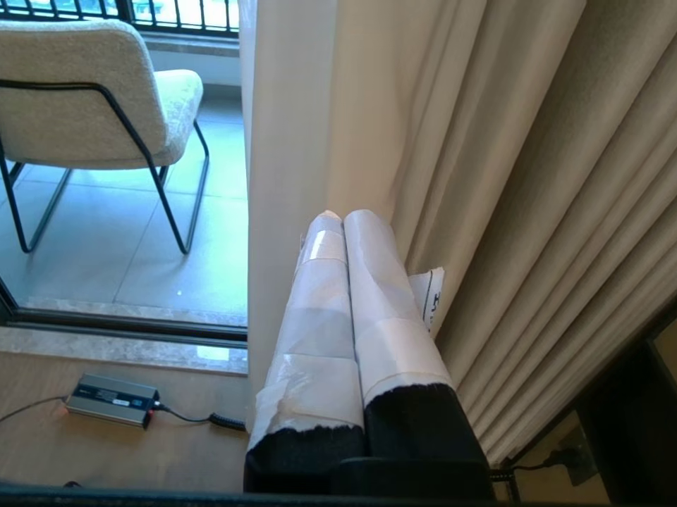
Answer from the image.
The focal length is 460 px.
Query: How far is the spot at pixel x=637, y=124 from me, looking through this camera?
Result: around 514 mm
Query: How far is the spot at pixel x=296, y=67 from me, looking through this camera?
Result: around 507 mm
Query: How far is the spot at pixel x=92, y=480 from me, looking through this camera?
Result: around 1056 mm
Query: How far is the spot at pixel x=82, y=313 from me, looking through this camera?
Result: around 1369 mm
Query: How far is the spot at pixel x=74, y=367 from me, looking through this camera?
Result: around 1246 mm
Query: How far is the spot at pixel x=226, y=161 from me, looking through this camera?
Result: around 2012 mm
